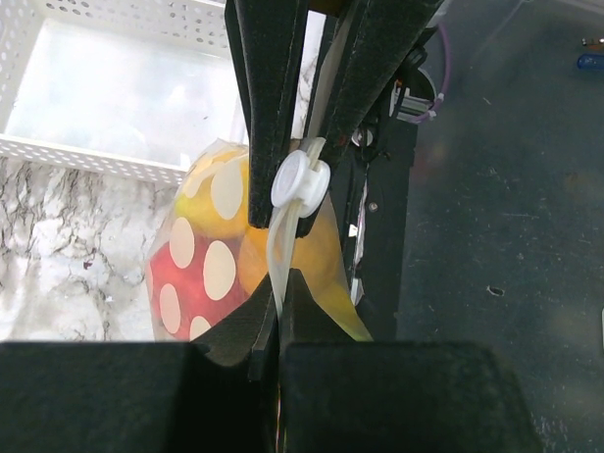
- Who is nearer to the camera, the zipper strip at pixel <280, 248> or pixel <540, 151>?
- The zipper strip at pixel <280, 248> is the nearer one.
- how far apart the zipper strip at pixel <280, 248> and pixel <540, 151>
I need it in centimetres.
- approx 60.4 centimetres
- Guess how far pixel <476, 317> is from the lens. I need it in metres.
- Looks like 0.494 metres.
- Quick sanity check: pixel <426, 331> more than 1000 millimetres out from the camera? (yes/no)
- no
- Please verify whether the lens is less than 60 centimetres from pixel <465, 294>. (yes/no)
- yes
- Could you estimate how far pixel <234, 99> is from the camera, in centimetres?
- Estimated at 50.3 centimetres.
